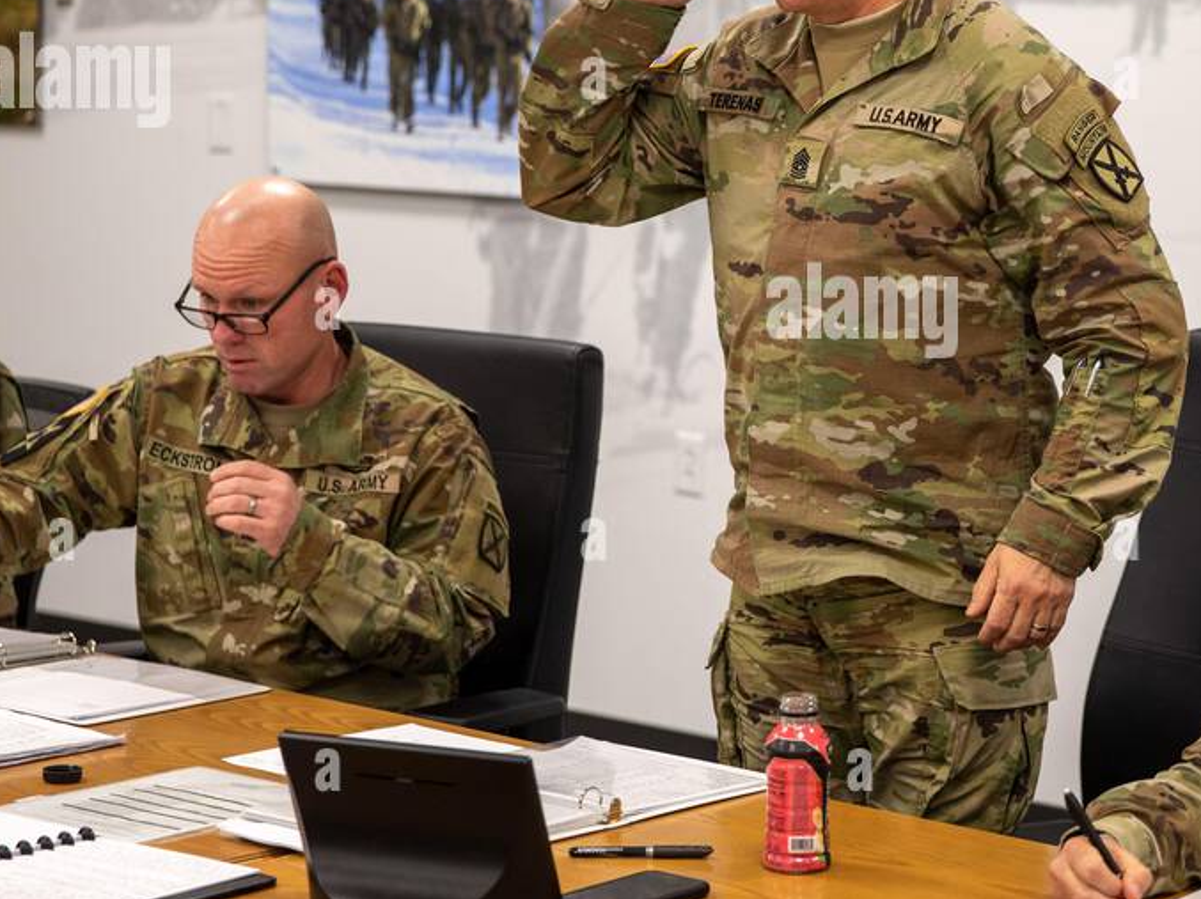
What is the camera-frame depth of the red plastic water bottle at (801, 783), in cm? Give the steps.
Edges: (798, 692), (796, 875)
True size across the view: about 16.6 cm
Apparent size = sqrt((798 - 796)^2 + (875 - 692)^2) = 183 px
Focal length: about 2470 px
Distance from the camera = focal length * true size / apparent size = 2470 * 16.6 / 183 = 224.1 cm
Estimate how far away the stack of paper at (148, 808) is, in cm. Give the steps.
Edges: (5, 808), (286, 786)
True size across the view: about 27.8 cm
Apparent size = sqrt((286 - 5)^2 + (808 - 786)^2) = 282 px
Distance from the camera = focal length * true size / apparent size = 2470 * 27.8 / 282 = 243.5 cm
